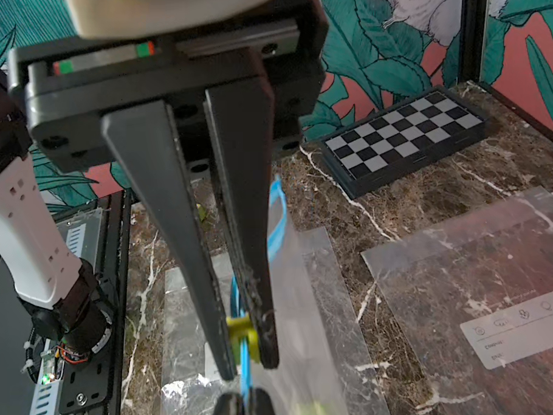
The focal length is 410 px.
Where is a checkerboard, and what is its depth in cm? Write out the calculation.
Position in the image: (431, 126)
Opposite edges: (332, 172), (468, 107)
Apparent size = sqrt((468 - 332)^2 + (172 - 107)^2) = 151 px
Actual size: about 24.6 cm
Depth = focal length * actual size / apparent size = 410 * 24.6 / 151 = 66.8 cm
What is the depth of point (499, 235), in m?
0.543
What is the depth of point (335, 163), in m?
0.686
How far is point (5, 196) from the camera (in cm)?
38.7
